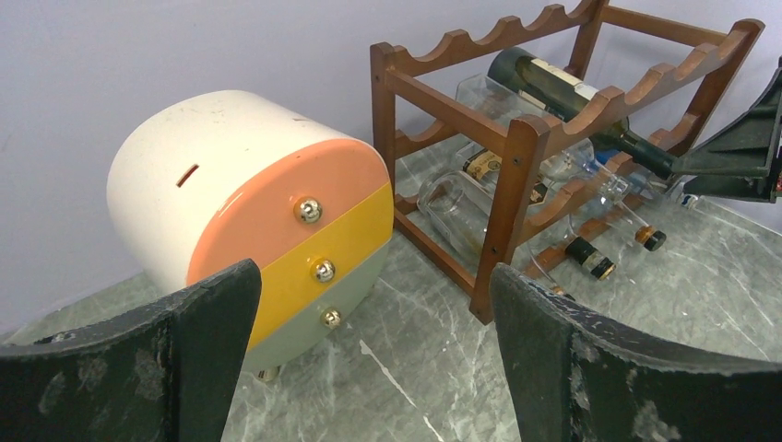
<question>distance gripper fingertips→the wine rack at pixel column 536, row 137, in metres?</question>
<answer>The gap is 0.219 metres.</answer>
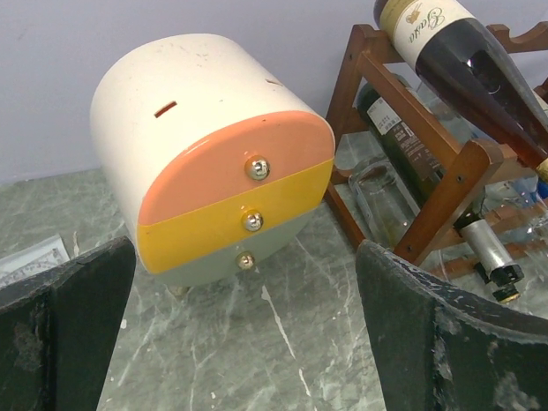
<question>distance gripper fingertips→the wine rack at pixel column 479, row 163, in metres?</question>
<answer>The gap is 0.251 metres.</answer>
